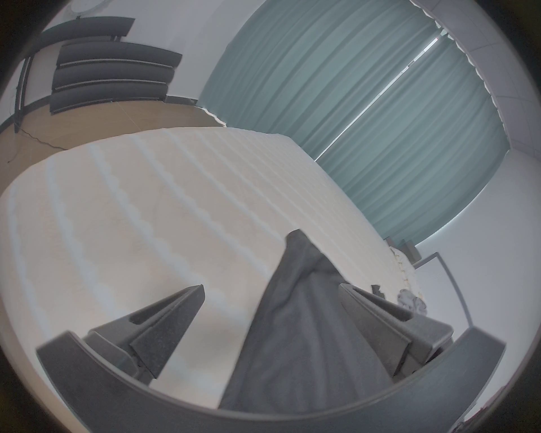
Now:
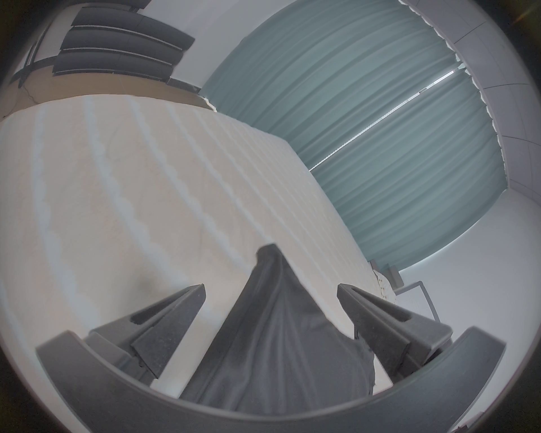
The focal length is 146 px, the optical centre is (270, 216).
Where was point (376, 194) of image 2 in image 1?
[381, 173]
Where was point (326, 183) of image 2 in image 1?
[332, 170]
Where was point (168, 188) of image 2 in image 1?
[223, 197]
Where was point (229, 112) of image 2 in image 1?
[229, 118]
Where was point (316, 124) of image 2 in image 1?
[314, 115]
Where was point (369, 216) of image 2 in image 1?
[379, 195]
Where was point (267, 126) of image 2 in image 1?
[268, 125]
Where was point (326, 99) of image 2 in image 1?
[319, 90]
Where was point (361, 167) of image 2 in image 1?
[364, 149]
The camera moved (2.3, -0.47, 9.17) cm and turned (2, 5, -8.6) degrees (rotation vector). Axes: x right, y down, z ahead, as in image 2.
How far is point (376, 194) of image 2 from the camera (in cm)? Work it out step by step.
Match in image 1: (381, 173)
Lens distortion: too large to triangulate
Estimated depth ≈ 122.7 cm
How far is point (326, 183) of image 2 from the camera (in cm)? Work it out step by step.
Match in image 1: (332, 170)
Lens distortion: small
Corrected for the turn = (332, 170) rotated by (-2, -5, 8.6) degrees = (322, 185)
Parallax in x = 322 - 326 = -4 px, too small to triangulate
Estimated depth ≈ 134.4 cm
